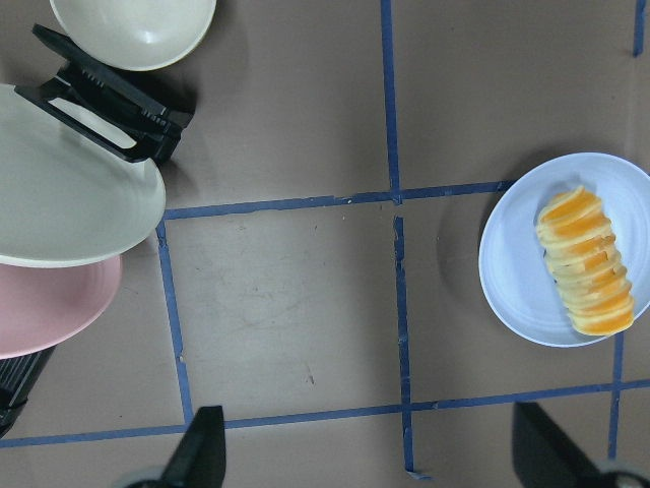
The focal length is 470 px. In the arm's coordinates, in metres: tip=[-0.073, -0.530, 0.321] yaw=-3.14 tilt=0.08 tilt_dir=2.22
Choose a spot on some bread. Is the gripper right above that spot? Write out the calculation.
Bread: at (576, 236)
Going straight down, the gripper lands at: (327, 246)
Gap right in the image ≈ 0.235 m
Gap up in the image ≈ 0.012 m
Image right, in the arm's axes = (cos(yaw), sin(yaw)) = (cos(-3.14), sin(-3.14)) = (-1.000, -0.002)
Image up, in the arm's axes = (-sin(yaw), cos(yaw)) = (0.002, -1.000)
Move = gap right · image right + gap up · image up = 0.235 · (-1.000, -0.002) + 0.012 · (0.002, -1.000) = (-0.235, -0.012) m
New position = tip + move = (-0.073, -0.530) + (-0.235, -0.012) = (-0.308, -0.542) m
Distance to move = √((-0.235)² + (-0.012)²) = 0.235 m
Lined up (within 0.02 m)? 0.235 ≥ 0.02, so no
